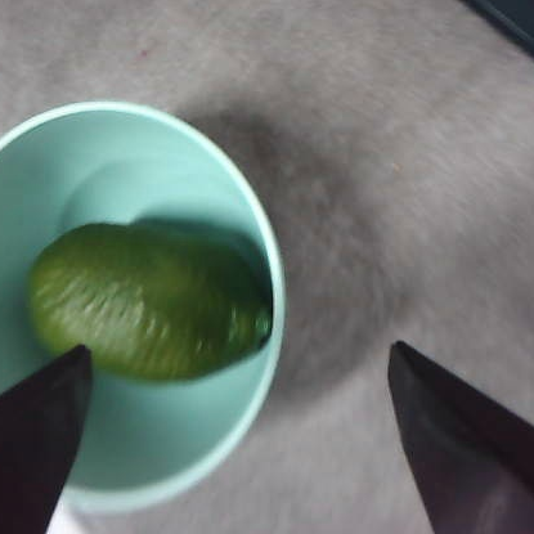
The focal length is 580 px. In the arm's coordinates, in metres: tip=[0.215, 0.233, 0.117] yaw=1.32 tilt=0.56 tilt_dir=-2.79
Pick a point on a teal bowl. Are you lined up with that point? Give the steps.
Teal bowl: pixel (81, 164)
Where the gripper would land: (325, 326)
Offset right in the picture ≈ -0.078 m
Offset up in the picture ≈ 0.056 m
Picture right, in the arm's axes = (cos(yaw), sin(yaw)) = (cos(1.32), sin(1.32)) = (0.248, 0.969)
Picture up, in the arm's axes = (-sin(yaw), cos(yaw)) = (-0.969, 0.248)
Move = offset right * picture right + offset up * picture up = -0.078 * (0.248, 0.969) + 0.056 * (-0.969, 0.248) = (-0.074, -0.062) m
Goal = tip + move = (0.215, 0.233) + (-0.074, -0.062) = (0.141, 0.171) m
Distance to move = sqrt((-0.074)^2 + (-0.062)^2) = 0.097 m
Lined up (within 0.02 m)? 0.097 >= 0.02, so no
